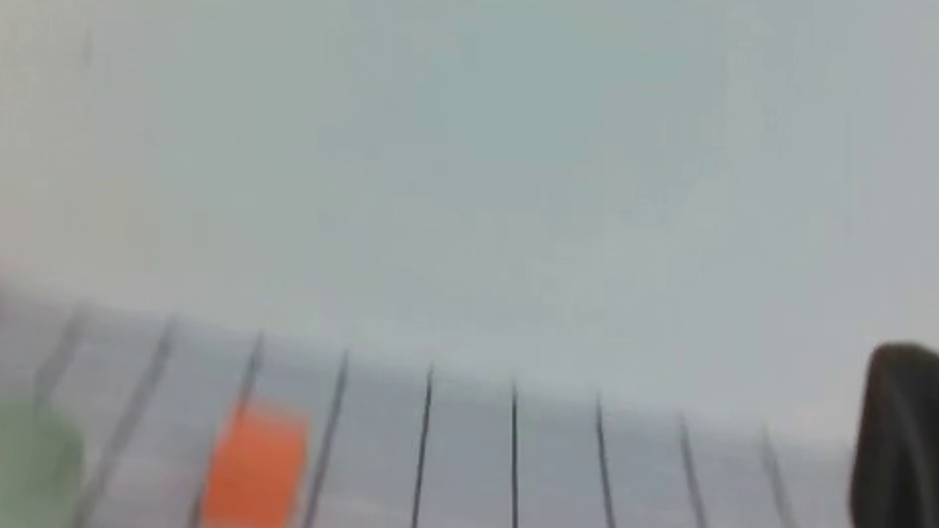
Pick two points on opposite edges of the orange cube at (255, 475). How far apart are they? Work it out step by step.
True size ≈ 3.7 cm
Opposite edges: (211, 466), (298, 484)
Size in pixels = sqrt((298 - 211)^2 + (484 - 466)^2) = 89 px
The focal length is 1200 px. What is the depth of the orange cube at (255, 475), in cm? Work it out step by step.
Distance = focal length * true size / size in pixels = 1200 * 3.7 / 89 = 49.9 cm
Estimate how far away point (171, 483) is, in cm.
53.2
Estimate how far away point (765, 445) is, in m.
0.664
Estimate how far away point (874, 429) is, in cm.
11.0
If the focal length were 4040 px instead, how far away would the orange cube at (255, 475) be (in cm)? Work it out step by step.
Distance = focal length * true size / size in pixels = 4040 * 3.7 / 89 = 168.0 cm
